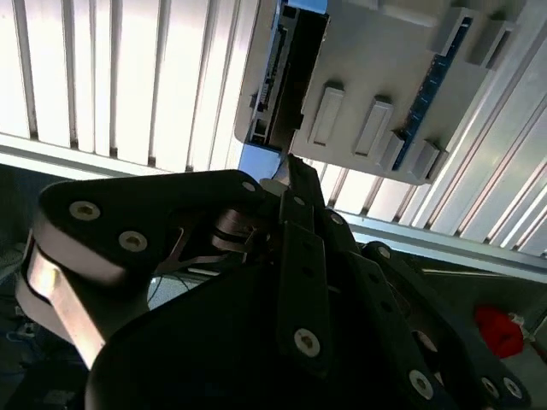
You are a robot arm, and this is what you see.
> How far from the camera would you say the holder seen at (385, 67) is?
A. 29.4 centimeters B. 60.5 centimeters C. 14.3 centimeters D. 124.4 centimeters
A
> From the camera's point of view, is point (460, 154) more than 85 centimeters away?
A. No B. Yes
A
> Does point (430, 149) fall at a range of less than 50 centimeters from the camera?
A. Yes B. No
A
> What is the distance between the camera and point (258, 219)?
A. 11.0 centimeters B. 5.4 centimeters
A
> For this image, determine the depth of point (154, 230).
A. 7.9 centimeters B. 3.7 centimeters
A
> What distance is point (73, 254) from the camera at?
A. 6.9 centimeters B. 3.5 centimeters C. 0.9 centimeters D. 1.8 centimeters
A
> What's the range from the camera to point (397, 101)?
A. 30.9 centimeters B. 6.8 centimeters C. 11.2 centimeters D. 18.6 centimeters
A
